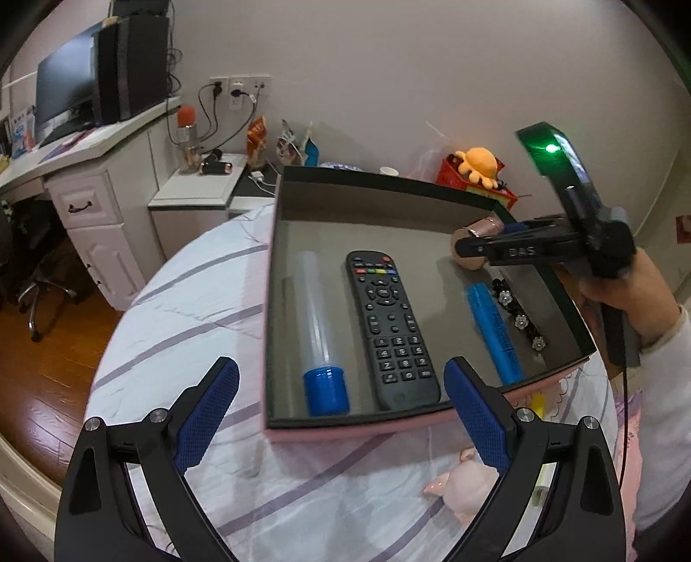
**Give me the range from the camera to the spot at (442,311). Round it. Answer in a sentence.**
The spot at (442,311) sits 23 cm from the camera.

**Say the depth of the spot at (335,410). Round it. Answer in a sentence.**
The estimated depth of the spot at (335,410) from the camera is 14 cm.

**Estimate how far from the lens the spot at (275,167) is. Round it. Answer in a sentence.**
Relative to the camera, the spot at (275,167) sits at a depth of 95 cm.

